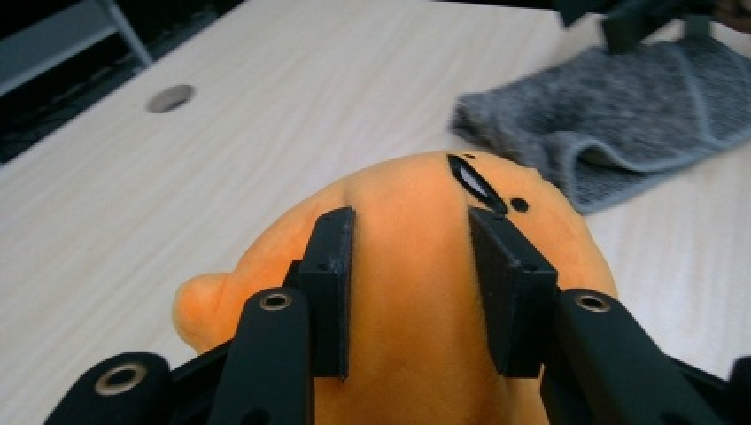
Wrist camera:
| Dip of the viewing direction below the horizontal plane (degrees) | 50° |
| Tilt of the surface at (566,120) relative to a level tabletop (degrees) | 57° |
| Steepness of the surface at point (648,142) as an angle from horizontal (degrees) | 38° |
